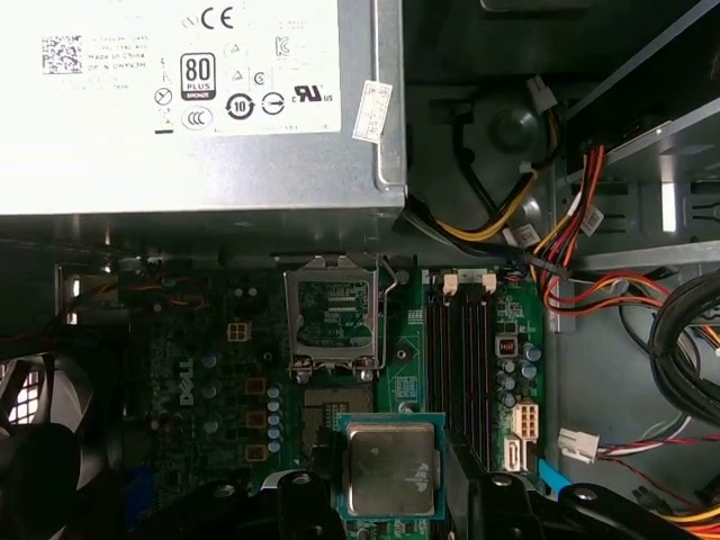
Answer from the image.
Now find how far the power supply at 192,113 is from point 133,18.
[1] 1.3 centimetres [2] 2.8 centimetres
[2] 2.8 centimetres
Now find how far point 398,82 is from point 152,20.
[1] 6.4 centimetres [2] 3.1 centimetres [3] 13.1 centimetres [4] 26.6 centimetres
[1] 6.4 centimetres
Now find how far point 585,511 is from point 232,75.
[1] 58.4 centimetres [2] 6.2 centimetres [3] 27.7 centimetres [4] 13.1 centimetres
[4] 13.1 centimetres
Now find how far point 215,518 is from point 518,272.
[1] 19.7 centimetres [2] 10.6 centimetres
[1] 19.7 centimetres
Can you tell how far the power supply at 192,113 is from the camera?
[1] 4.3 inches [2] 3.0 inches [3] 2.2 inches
[1] 4.3 inches
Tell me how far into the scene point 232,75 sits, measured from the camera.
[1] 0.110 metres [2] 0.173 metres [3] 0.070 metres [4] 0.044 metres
[1] 0.110 metres
